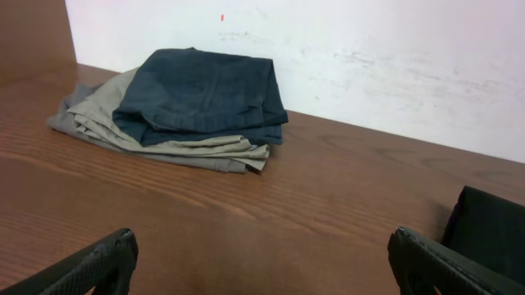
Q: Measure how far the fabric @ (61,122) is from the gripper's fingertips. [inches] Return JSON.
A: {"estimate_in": 16.3}
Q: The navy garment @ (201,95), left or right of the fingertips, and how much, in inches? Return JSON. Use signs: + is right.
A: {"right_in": -4.0}
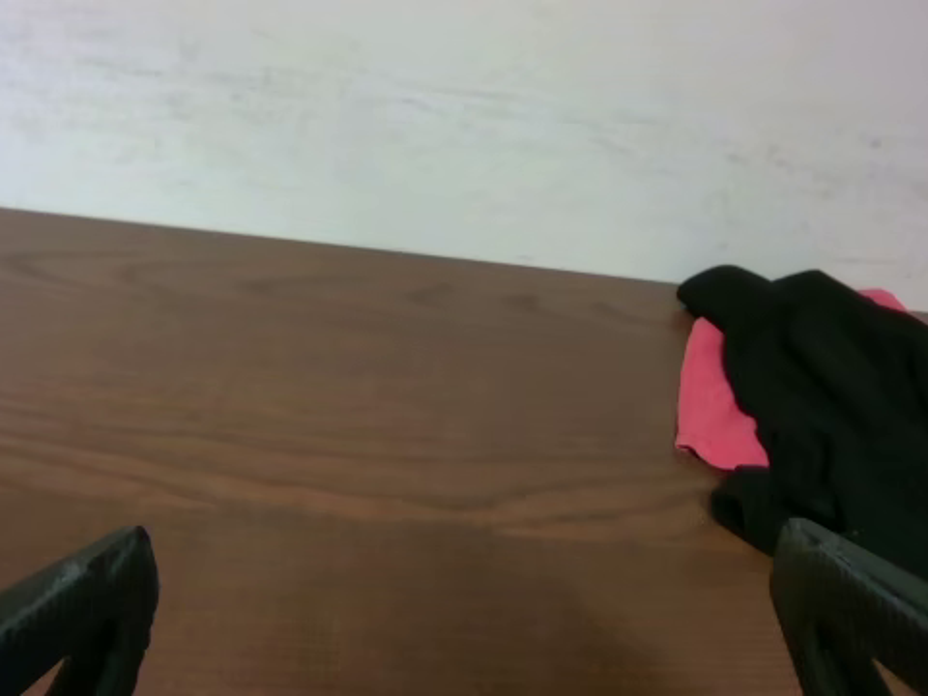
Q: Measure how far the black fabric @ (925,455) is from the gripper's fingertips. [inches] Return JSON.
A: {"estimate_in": 17.0}
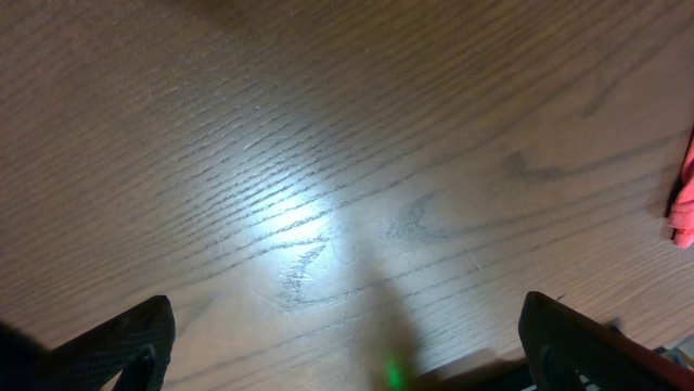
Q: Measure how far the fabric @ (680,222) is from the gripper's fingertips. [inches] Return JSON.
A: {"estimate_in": 11.1}
